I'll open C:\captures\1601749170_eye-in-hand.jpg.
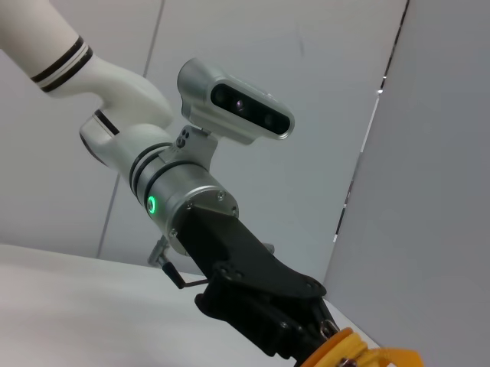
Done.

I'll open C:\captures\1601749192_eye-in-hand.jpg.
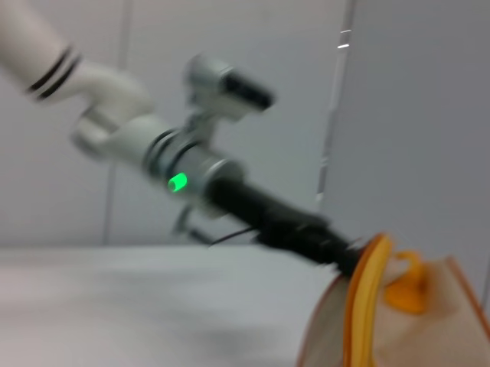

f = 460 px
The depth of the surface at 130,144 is 533 mm.
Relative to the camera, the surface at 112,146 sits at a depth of 543 mm.
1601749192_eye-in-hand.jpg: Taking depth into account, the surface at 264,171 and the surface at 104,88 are 461 mm apart.
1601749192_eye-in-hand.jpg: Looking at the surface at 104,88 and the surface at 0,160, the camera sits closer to the surface at 104,88.
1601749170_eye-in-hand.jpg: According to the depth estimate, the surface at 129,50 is 733 mm from the camera.
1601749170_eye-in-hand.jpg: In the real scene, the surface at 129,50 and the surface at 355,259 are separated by 551 mm, point to point.
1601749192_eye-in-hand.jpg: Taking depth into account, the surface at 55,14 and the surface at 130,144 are 339 mm apart.
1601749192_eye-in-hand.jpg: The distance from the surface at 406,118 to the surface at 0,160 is 688 mm.
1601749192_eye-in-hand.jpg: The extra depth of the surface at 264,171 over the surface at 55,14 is 215 mm.
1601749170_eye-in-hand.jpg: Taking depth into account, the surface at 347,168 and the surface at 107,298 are 510 mm apart.
